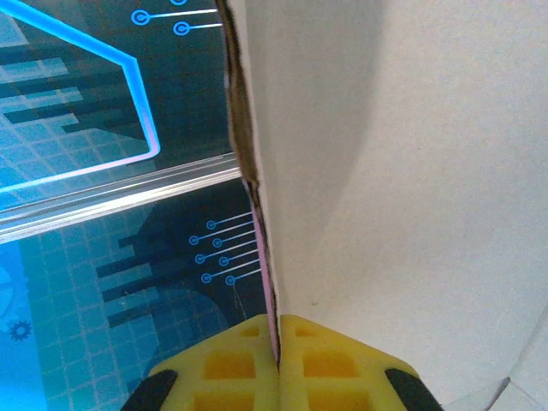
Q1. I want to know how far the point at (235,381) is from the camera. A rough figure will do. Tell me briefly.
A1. The point at (235,381) has a depth from the camera of 6 cm.

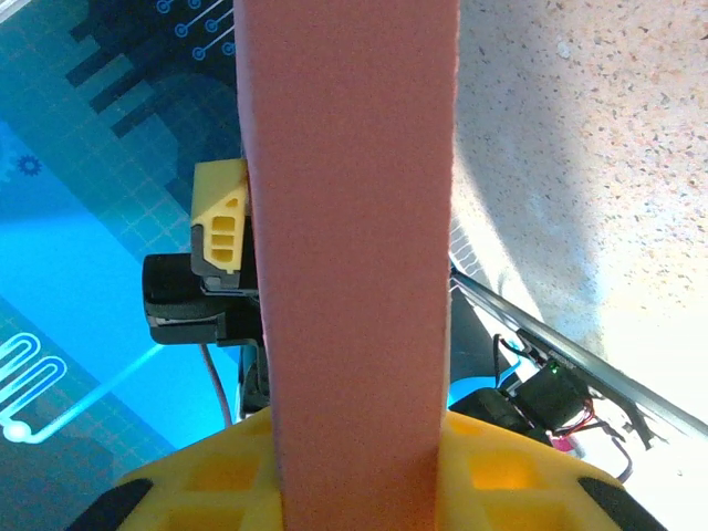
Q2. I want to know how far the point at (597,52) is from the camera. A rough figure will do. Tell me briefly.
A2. The point at (597,52) has a depth from the camera of 18 cm.

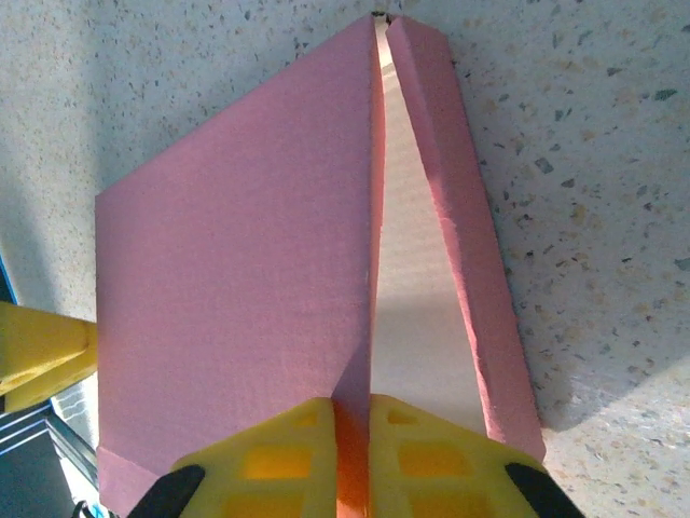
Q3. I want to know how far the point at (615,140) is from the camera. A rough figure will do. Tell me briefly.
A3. The point at (615,140) has a depth from the camera of 10 cm.

